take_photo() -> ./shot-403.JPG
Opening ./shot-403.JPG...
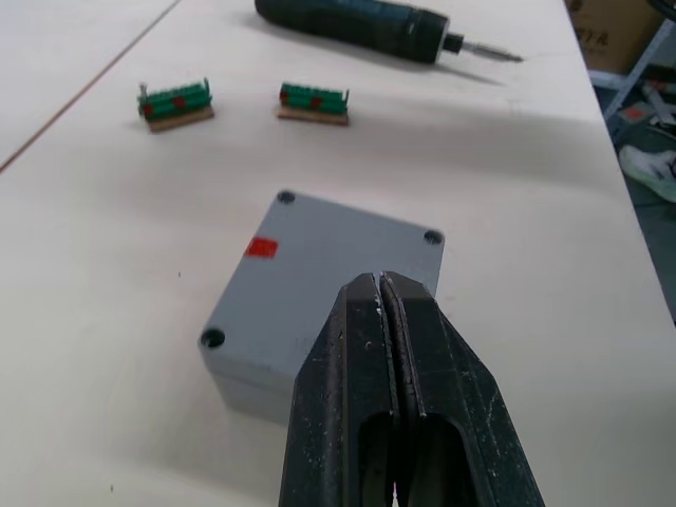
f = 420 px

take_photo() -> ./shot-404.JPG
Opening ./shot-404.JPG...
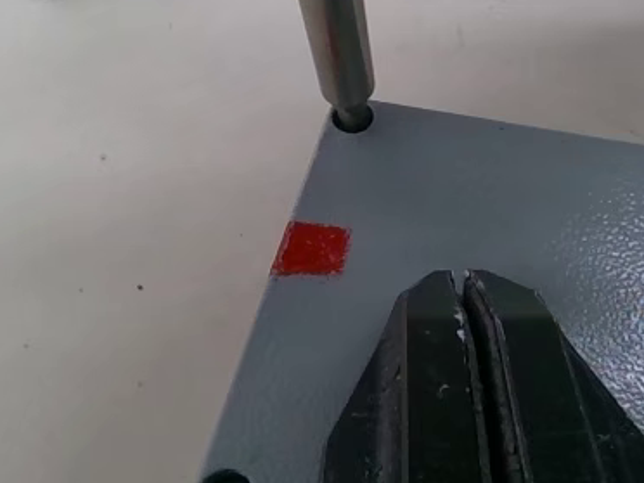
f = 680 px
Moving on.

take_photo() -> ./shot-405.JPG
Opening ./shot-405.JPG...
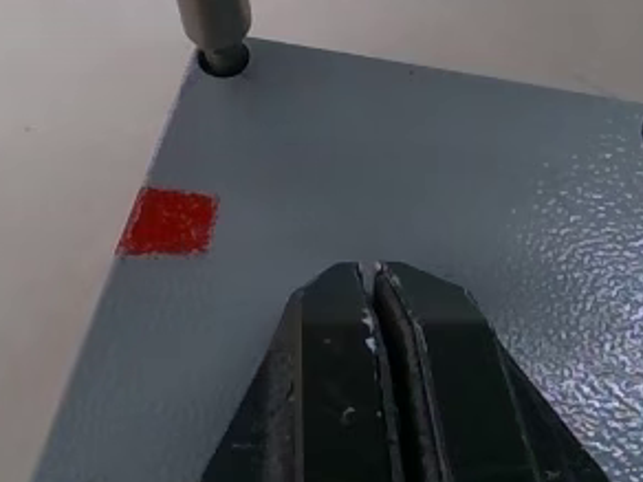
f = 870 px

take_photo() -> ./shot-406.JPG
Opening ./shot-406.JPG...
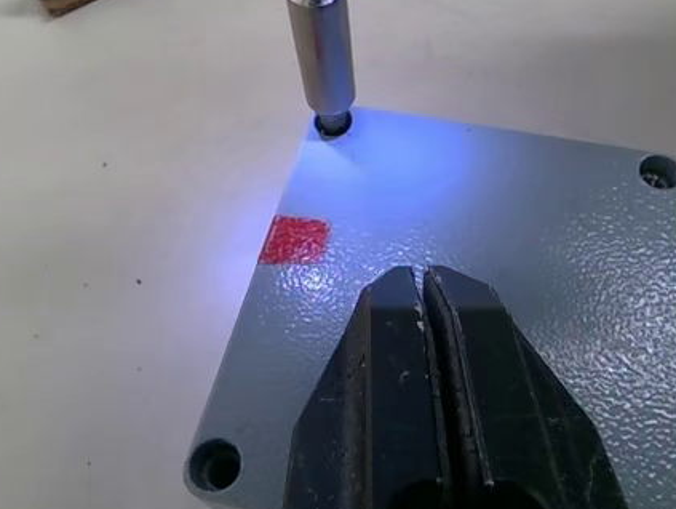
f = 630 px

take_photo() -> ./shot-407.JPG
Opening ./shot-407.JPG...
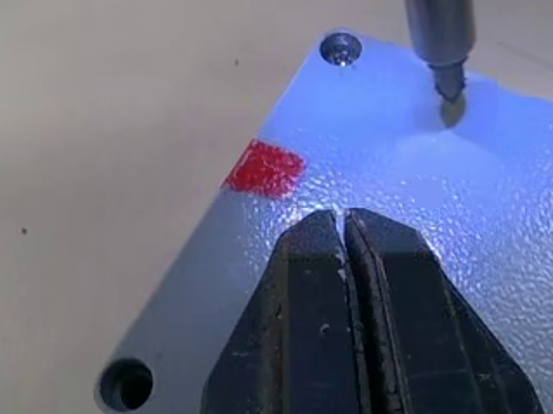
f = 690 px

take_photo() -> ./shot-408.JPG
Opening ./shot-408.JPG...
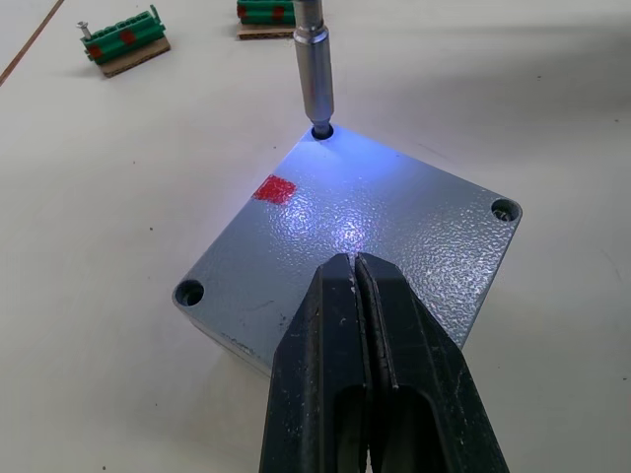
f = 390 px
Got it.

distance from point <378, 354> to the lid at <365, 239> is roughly 5.1 cm
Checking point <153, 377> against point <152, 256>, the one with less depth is point <153, 377>.
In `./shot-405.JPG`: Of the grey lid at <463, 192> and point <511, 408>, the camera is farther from the grey lid at <463, 192>.
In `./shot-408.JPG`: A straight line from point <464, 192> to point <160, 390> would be 11.7 cm long.
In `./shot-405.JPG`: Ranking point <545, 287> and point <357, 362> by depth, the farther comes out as point <545, 287>.
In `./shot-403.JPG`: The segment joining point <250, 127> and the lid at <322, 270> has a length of 16.1 cm.
